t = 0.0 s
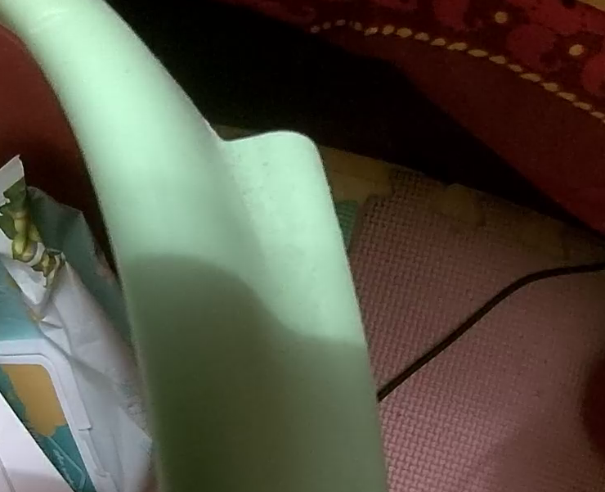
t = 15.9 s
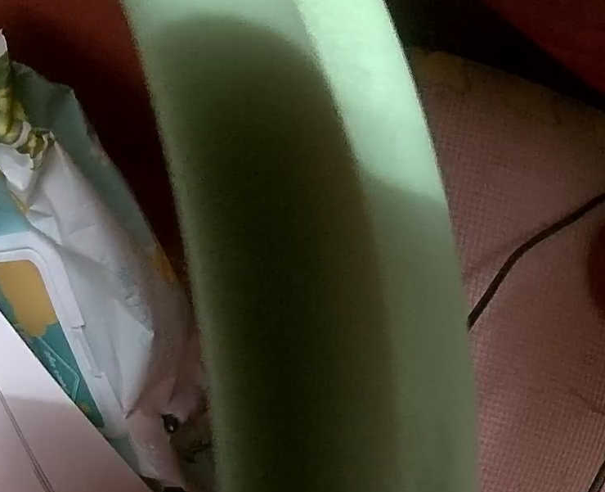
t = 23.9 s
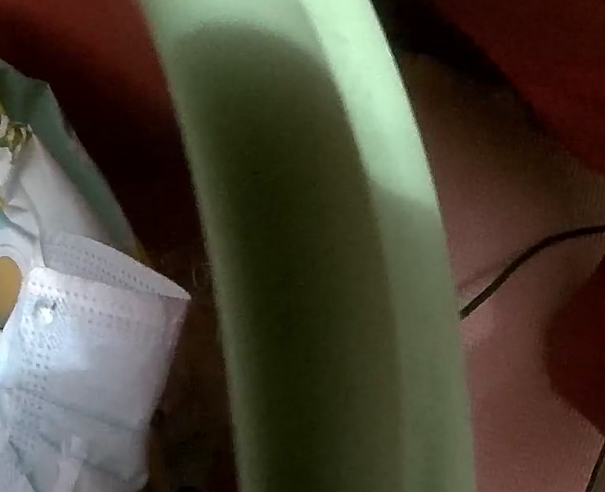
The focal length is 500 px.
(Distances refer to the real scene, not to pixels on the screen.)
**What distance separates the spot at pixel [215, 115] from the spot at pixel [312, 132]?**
0.9 cm

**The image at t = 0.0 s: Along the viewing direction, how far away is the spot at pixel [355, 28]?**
31.8 cm

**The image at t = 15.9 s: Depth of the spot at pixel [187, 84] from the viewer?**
5.2 cm

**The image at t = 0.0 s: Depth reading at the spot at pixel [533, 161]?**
36.4 cm

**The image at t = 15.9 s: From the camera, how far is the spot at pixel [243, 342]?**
4.8 cm

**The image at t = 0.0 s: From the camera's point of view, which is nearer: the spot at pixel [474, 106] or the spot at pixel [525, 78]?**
the spot at pixel [525, 78]

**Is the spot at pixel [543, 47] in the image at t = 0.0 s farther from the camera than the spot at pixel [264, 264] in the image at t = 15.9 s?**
yes

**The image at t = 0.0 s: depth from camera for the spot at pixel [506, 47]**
26.9 cm

